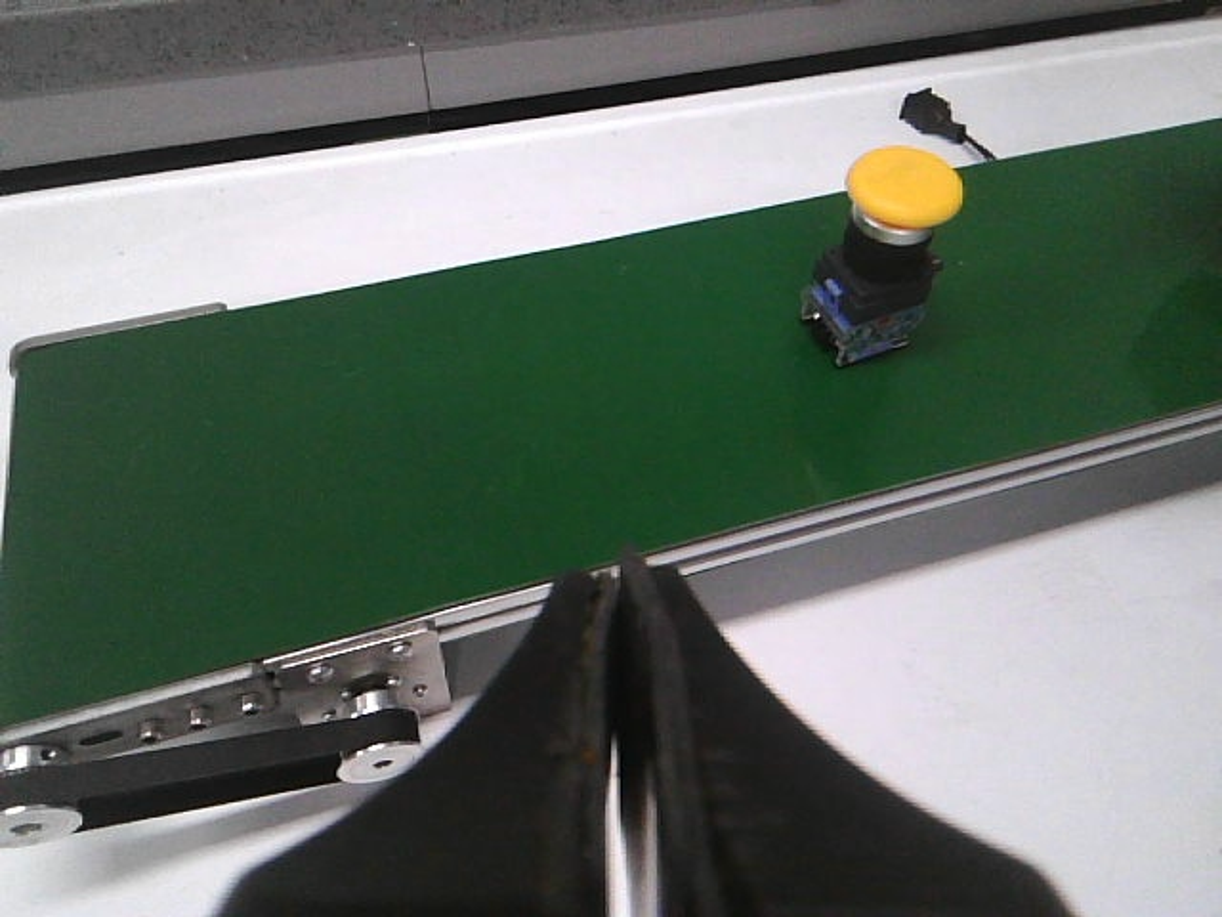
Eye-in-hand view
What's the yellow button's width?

35 millimeters

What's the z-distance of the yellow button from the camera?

299 millimeters

